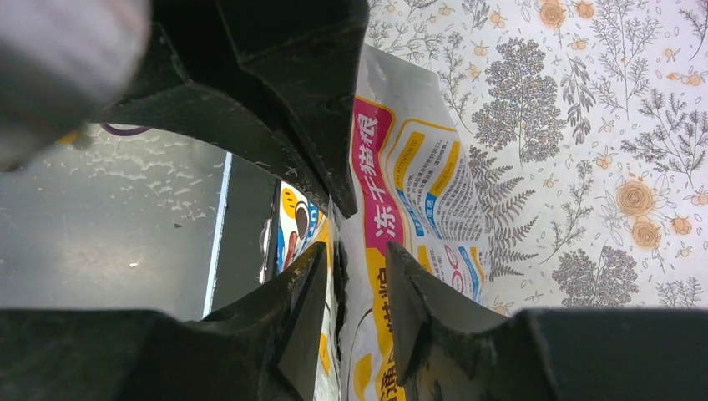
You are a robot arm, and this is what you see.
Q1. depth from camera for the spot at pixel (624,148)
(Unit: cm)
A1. Estimated at 41.1 cm.

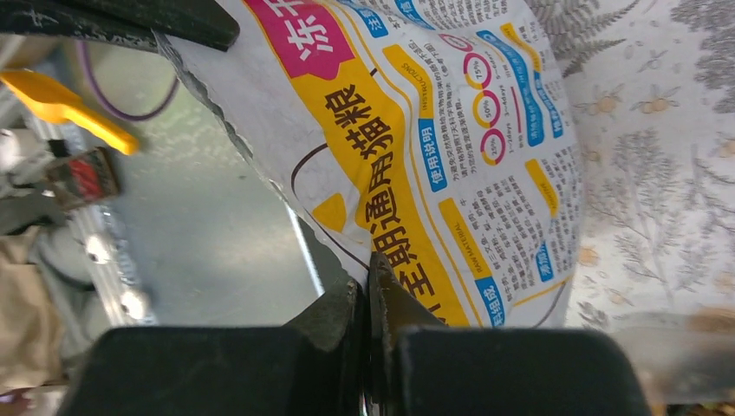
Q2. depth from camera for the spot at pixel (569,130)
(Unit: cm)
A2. Estimated at 23.3 cm.

